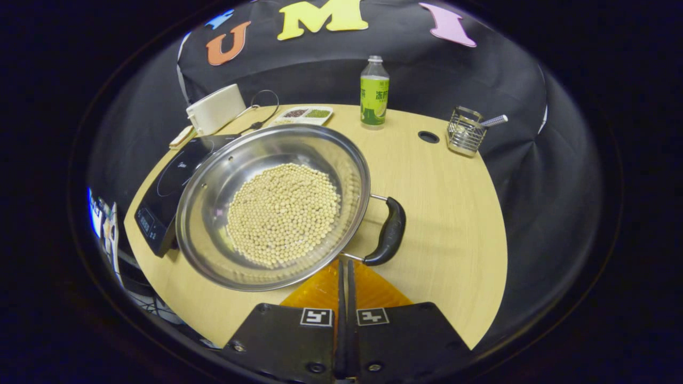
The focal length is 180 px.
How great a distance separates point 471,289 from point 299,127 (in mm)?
376

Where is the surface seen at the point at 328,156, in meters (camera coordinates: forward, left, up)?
(0.239, 0.020, 0.066)

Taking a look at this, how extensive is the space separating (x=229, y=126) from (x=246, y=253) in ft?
1.80

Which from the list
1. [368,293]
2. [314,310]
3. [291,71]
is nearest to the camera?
[314,310]

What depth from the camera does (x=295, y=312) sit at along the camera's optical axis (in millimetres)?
63

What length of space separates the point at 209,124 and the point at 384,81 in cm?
56.2

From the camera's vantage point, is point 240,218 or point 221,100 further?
point 221,100

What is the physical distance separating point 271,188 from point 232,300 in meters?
0.20

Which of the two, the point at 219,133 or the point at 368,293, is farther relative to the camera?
the point at 219,133

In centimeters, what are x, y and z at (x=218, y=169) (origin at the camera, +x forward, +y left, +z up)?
(22.9, 21.0, 5.0)

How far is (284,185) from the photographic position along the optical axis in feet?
0.82

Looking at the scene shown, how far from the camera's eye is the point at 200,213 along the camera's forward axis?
19.5cm

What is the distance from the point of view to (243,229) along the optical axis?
0.21 meters

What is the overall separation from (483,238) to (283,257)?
0.970ft

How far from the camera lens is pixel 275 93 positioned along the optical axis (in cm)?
57.1

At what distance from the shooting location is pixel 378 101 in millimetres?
318

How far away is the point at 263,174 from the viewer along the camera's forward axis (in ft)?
0.86

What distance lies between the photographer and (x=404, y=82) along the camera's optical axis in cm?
44.8

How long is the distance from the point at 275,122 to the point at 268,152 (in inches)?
8.81

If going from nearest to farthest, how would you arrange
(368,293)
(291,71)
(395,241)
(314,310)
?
1. (314,310)
2. (368,293)
3. (395,241)
4. (291,71)

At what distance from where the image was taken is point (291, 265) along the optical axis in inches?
6.88

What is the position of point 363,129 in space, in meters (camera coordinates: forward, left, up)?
(0.393, -0.050, 0.186)
